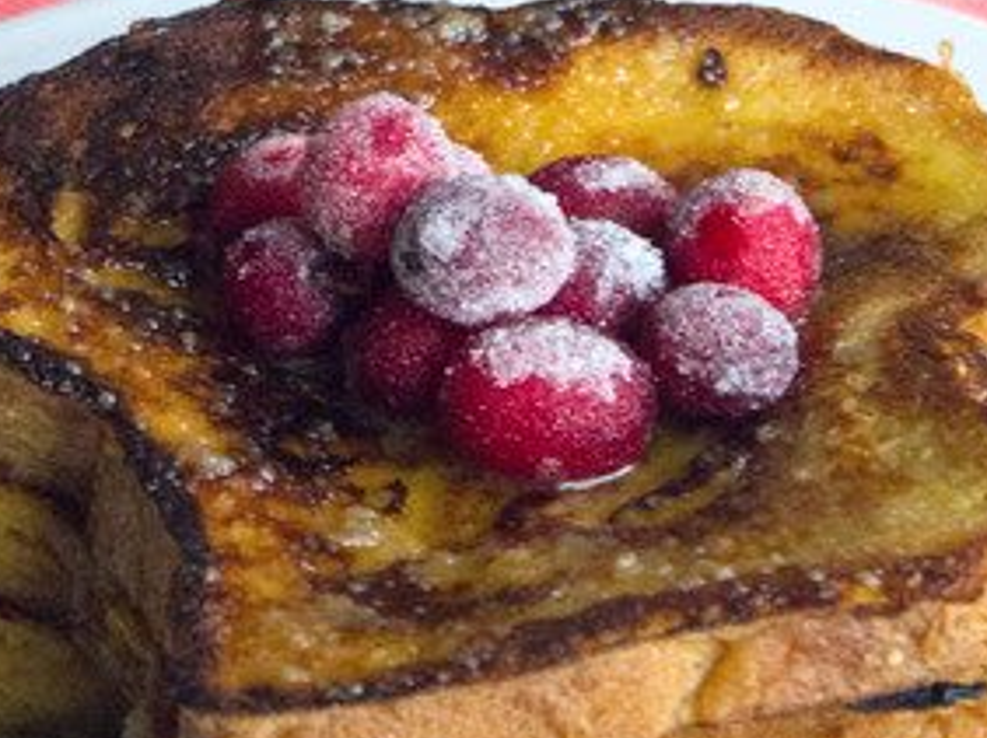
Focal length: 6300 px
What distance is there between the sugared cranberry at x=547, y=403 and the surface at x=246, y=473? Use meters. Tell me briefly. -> Somewhere around 0.028 m.
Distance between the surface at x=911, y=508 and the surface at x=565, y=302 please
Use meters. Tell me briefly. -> Close to 0.037 m.
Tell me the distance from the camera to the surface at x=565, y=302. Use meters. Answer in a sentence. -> The camera is 0.577 m from the surface at x=565, y=302.
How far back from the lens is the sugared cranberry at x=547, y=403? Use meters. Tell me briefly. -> Maybe 0.568 m.
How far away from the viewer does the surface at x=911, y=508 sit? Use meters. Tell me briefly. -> Roughly 0.569 m from the viewpoint.
